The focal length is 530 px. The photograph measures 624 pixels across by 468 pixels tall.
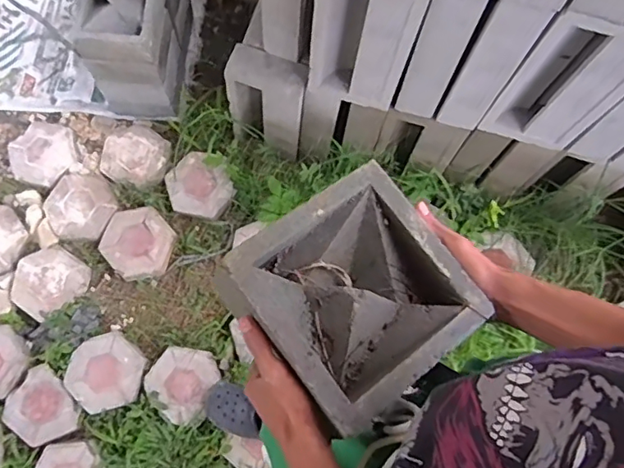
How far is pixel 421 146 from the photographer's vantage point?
1392 mm

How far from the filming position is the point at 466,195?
1441 mm

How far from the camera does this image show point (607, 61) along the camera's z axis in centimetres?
96.9

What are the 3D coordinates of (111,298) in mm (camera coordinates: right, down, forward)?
(-566, 182, 1459)

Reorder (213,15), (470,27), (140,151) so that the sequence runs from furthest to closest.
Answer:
1. (213,15)
2. (140,151)
3. (470,27)

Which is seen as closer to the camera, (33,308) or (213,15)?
(33,308)

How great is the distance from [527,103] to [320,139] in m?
0.52

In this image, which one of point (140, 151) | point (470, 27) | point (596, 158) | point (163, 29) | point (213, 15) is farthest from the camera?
point (213, 15)

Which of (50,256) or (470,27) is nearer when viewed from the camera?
(470,27)

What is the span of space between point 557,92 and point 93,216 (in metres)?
1.21

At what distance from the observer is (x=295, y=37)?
117.6 centimetres

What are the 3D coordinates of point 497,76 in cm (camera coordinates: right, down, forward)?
(36.1, -30.6, 105.2)

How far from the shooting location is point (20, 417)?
1.33 meters

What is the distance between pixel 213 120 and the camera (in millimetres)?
1468

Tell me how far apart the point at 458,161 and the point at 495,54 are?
42.1 centimetres

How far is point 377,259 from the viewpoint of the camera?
0.56 m

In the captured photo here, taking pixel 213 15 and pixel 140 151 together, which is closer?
pixel 140 151

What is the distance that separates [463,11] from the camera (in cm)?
95.0

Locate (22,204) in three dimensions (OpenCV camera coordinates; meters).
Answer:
(-0.833, -0.084, 1.474)

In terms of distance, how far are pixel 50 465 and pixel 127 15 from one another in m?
1.15

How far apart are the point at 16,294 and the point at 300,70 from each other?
97.6cm

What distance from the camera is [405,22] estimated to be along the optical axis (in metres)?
0.98

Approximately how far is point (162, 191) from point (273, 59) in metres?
0.52
